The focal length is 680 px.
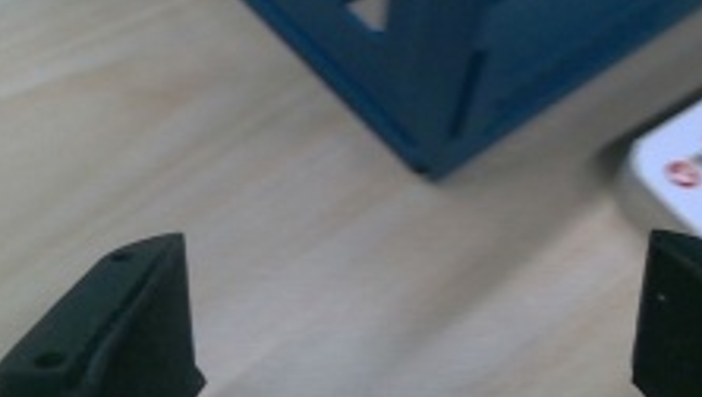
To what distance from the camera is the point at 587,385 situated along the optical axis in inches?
5.14

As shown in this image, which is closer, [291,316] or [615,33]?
[291,316]

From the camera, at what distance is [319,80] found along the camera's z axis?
0.552 feet

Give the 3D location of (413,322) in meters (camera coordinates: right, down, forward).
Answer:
(0.013, 0.025, 0.136)

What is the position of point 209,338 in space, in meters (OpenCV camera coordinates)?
(-0.027, 0.027, 0.130)

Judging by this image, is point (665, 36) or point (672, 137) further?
point (665, 36)

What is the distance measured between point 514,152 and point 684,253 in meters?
0.077

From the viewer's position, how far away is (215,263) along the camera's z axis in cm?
13.9

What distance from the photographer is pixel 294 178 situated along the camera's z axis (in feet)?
0.499

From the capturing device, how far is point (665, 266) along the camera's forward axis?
0.288ft

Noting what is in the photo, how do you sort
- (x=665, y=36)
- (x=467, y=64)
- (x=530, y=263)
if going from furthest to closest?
(x=665, y=36)
(x=530, y=263)
(x=467, y=64)

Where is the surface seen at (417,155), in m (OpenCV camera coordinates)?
(0.014, -0.009, 0.150)

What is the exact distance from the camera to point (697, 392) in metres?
0.081

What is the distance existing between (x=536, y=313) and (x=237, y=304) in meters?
0.061

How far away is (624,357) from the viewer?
0.134 meters

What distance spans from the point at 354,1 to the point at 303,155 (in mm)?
35

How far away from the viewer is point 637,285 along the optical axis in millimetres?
144

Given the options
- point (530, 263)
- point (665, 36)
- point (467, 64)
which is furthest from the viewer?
point (665, 36)

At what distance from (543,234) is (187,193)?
0.078m

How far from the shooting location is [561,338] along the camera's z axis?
13.6 centimetres

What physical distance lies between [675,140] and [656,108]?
0.022m

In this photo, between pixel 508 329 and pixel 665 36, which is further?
pixel 665 36

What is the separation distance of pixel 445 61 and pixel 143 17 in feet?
0.292
